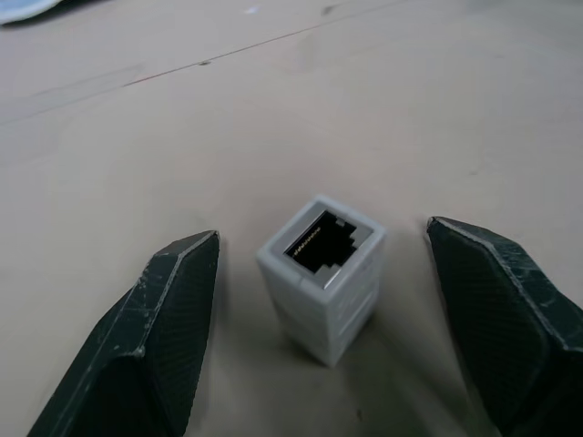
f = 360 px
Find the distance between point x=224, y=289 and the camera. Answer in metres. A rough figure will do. 0.10 m
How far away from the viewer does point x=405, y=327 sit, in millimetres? 89 mm
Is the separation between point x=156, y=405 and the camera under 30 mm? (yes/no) no
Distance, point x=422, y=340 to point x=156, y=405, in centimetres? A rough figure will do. 6 cm
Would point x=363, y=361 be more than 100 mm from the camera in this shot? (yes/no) no
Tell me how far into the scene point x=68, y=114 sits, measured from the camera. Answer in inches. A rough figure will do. 7 in
